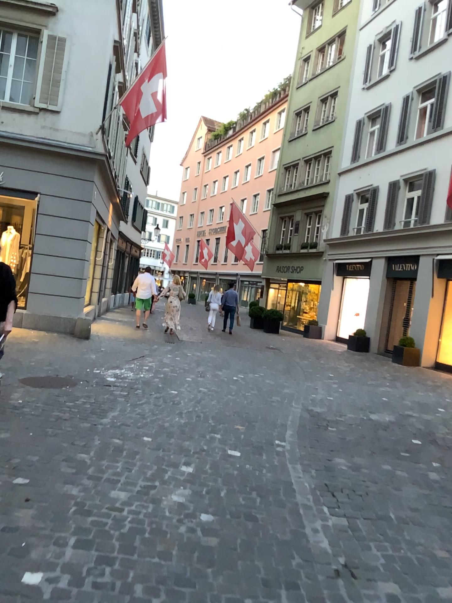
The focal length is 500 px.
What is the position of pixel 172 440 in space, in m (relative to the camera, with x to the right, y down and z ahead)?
(-0.46, 1.26, 4.32)

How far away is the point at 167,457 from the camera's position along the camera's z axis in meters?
3.88

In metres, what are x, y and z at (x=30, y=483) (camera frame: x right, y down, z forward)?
(-1.18, 1.14, 3.03)

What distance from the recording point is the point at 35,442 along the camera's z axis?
3.74 metres

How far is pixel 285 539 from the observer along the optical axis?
9.39 ft

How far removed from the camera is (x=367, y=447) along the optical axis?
16.4 ft

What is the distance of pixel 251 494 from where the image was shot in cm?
342

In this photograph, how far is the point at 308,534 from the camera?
2.96 metres

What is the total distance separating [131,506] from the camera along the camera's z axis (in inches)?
115

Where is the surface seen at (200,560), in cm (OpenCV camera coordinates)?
(-12, 132, 248)

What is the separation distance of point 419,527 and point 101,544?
2.06m

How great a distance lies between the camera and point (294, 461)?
14.1ft

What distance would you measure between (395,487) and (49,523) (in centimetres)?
268

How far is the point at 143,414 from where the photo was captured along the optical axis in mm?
4980
